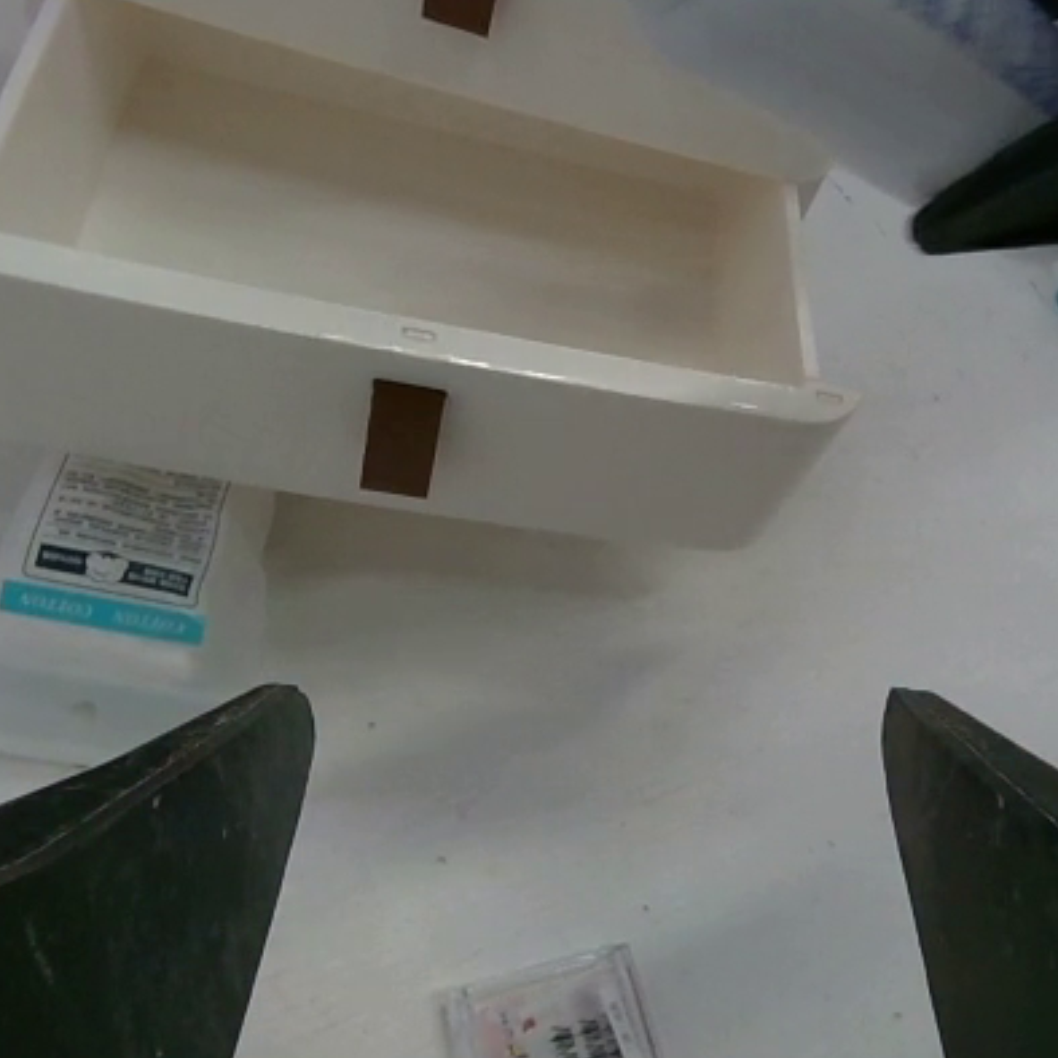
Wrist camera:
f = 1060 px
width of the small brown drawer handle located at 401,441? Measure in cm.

Probably around 1.9 cm.

